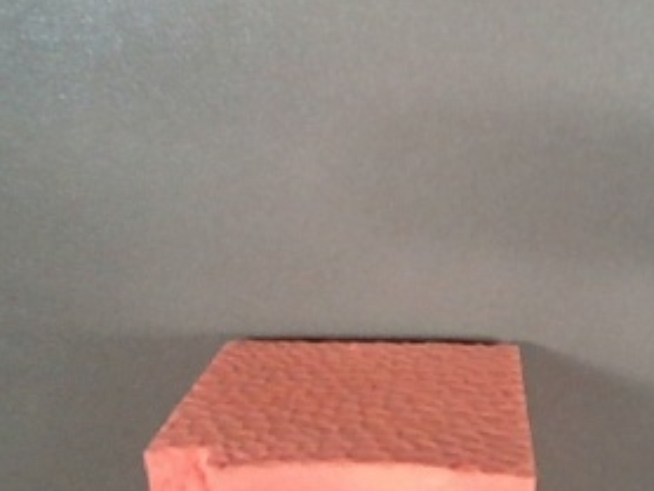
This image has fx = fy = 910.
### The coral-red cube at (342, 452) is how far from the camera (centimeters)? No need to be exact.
14

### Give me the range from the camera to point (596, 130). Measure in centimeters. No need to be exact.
18

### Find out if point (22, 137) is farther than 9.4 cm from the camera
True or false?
True.

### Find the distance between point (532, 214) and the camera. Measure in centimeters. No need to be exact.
18

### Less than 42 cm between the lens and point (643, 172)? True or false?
True.

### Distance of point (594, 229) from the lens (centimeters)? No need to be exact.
18

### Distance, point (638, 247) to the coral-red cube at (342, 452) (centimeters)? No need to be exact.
8

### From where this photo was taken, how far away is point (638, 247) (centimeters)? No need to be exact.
18

